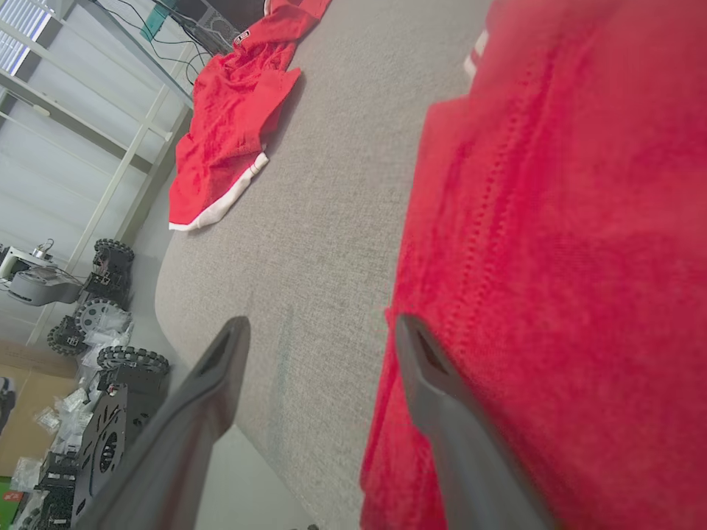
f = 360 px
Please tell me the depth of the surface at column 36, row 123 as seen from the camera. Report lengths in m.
1.32 metres.

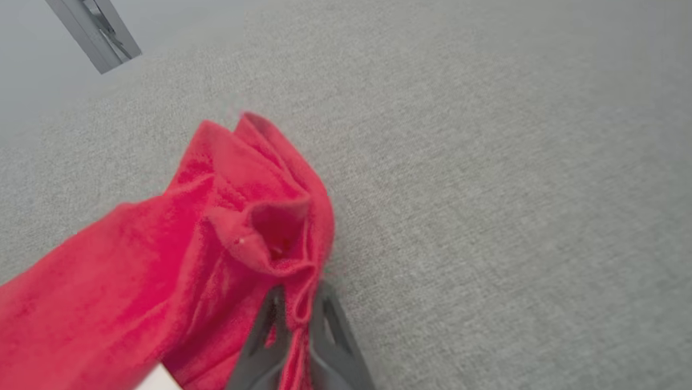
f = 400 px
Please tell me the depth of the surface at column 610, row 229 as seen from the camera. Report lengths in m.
0.13 metres.

